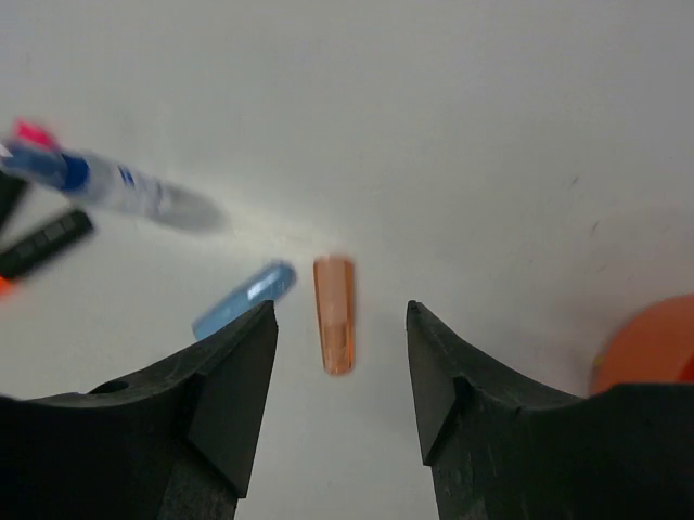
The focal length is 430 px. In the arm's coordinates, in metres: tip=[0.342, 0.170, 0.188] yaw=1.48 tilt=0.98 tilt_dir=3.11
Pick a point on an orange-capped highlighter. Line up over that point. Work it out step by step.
Orange-capped highlighter: pixel (333, 271)
Where the gripper would land: (370, 306)
Offset right in the image ≈ -0.025 m
Offset up in the image ≈ 0.026 m
Image right, in the arm's axes = (cos(yaw), sin(yaw)) = (cos(1.48), sin(1.48)) = (0.091, 0.996)
Image up, in the arm's axes = (-sin(yaw), cos(yaw)) = (-0.996, 0.091)
Move = offset right · image right + offset up · image up = -0.025 · (0.091, 0.996) + 0.026 · (-0.996, 0.091) = (-0.028, -0.023) m
Goal = tip + move = (0.342, 0.170) + (-0.028, -0.023) = (0.314, 0.147) m
Length of the move = √((-0.028)² + (-0.023)²) = 0.036 m
Lined up already (within 0.02 m)? 0.036 ≥ 0.02, so no
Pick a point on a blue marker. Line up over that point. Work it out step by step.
Blue marker: pixel (268, 284)
Where the gripper would land: (370, 306)
Offset right in the image ≈ -0.073 m
Offset up in the image ≈ 0.016 m
Image right, in the arm's axes = (cos(yaw), sin(yaw)) = (cos(1.48), sin(1.48)) = (0.091, 0.996)
Image up, in the arm's axes = (-sin(yaw), cos(yaw)) = (-0.996, 0.091)
Move = offset right · image right + offset up · image up = -0.073 · (0.091, 0.996) + 0.016 · (-0.996, 0.091) = (-0.023, -0.071) m
Goal = tip + move = (0.342, 0.170) + (-0.023, -0.071) = (0.319, 0.099) m
Length of the move = √((-0.023)² + (-0.071)²) = 0.075 m
Lined up already (within 0.02 m)? 0.075 ≥ 0.02, so no
